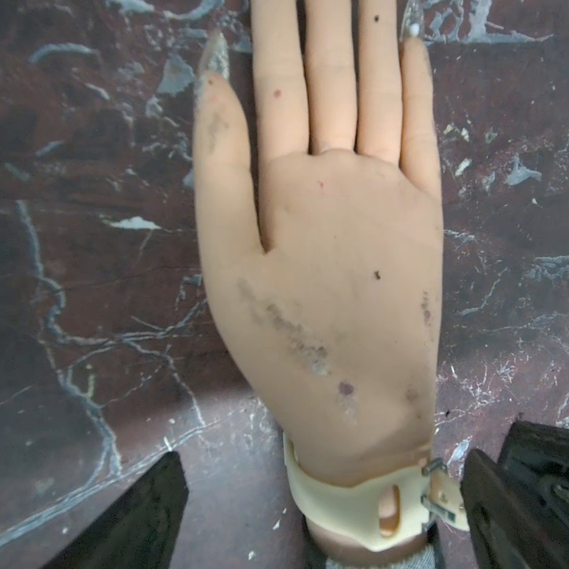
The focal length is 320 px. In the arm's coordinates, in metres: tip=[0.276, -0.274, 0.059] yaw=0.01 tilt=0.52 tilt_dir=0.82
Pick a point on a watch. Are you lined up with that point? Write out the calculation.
Watch: pixel (360, 503)
Going straight down, the gripper lands at: (321, 461)
Offset right in the picture ≈ 0.012 m
Offset up in the picture ≈ -0.015 m
Picture right, in the arm's axes = (cos(yaw), sin(yaw)) = (cos(0.01), sin(0.01)) = (1.000, 0.010)
Picture up, in the arm's axes = (-sin(yaw), cos(yaw)) = (-0.010, 1.000)
Move = offset right · picture right + offset up · picture up = 0.012 · (1.000, 0.010) + (-0.015) · (-0.010, 1.000) = (0.012, -0.015) m
Target = tip + move = (0.276, -0.274) + (0.012, -0.015) = (0.288, -0.289) m
Length of the move = √(0.012² + (-0.015)²) = 0.019 m
Lined up (within 0.02 m)? 0.019 < 0.02, so yes
